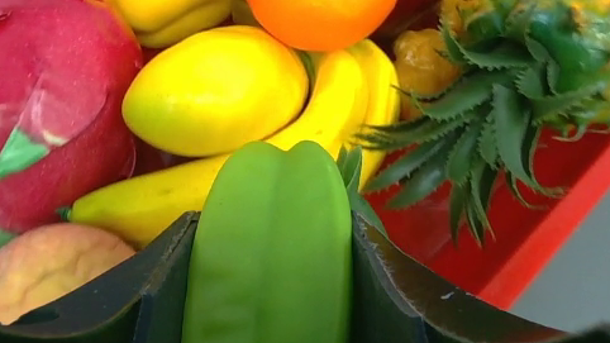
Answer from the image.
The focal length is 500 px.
- Which direction, left or right from the camera's perspective, does the green ridged fruit located at (270, 299) travel if someone pushes it directly away from the pineapple? Answer in JSON.
- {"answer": "left"}
- If the pinkish peach were spun around to face directly away from the pineapple, which side of the picture would it be facing, left or right? Answer in JSON.
- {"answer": "left"}
- To line the dragon fruit located at (24, 109) up horizontally with the green ridged fruit located at (270, 299) in the image, which way should it not slide, right or left? Answer in JSON.
- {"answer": "left"}
- A hand reaching in from which edge of the photo is more likely to knock the pinkish peach, right or left? Answer in JSON.
- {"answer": "left"}
- Would the dragon fruit located at (24, 109) be in the half of this photo touching the neighbouring image if the neighbour went on the right? Answer in JSON.
- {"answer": "no"}
